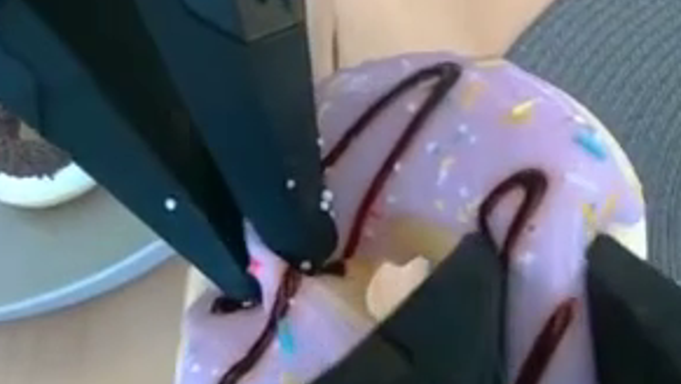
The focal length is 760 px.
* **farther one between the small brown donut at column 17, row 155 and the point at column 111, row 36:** the small brown donut at column 17, row 155
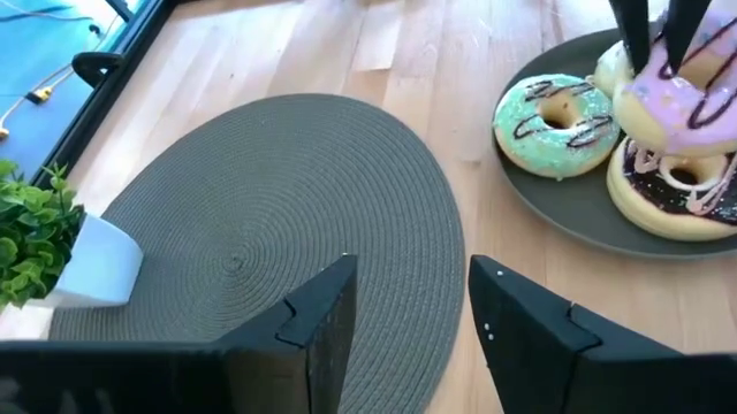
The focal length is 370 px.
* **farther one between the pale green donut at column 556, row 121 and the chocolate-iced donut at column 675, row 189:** the pale green donut
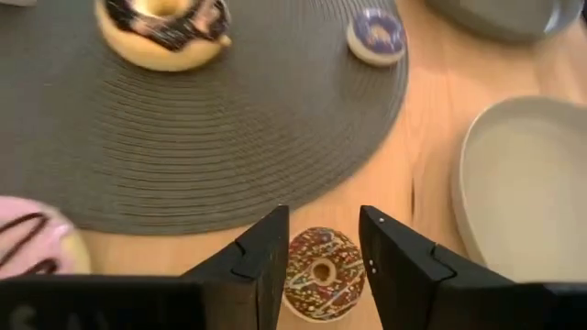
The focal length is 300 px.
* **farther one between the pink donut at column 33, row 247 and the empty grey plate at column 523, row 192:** the empty grey plate
